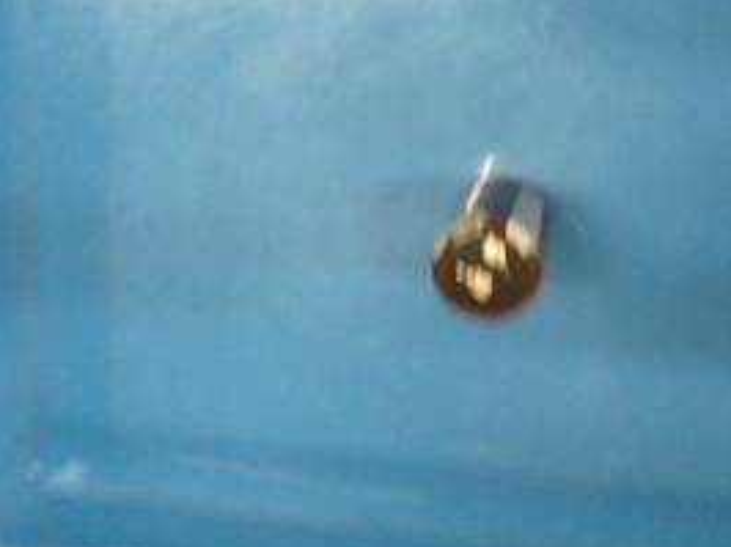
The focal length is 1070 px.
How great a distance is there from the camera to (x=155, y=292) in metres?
0.351

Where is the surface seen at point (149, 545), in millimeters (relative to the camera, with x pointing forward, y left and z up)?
(366, 69, -88)

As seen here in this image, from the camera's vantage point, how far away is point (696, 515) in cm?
34.0

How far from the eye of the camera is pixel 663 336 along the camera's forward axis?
12.70 inches

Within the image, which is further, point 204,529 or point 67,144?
point 204,529

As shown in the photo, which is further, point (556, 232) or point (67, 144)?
point (67, 144)

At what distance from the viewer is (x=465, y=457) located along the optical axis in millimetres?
349

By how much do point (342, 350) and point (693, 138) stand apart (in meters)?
0.128

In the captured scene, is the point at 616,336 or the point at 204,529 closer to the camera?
the point at 616,336

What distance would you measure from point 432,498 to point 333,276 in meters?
0.082

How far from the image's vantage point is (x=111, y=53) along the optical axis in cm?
32.8

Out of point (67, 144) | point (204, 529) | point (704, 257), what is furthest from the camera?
point (204, 529)

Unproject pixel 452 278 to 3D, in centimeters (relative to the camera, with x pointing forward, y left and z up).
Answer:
(27.5, -2.3, -0.1)

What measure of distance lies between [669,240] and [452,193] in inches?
2.64

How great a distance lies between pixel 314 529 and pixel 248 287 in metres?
0.086

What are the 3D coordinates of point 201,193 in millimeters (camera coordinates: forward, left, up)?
(337, 49, 25)

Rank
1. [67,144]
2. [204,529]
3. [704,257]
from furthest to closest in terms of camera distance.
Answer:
[204,529]
[67,144]
[704,257]

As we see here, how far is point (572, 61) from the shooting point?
301 mm

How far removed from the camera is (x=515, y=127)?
0.311 meters

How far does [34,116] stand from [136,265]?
0.054 m

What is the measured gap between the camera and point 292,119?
32.3 cm

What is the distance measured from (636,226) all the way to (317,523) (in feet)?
0.481

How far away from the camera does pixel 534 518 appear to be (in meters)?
0.351
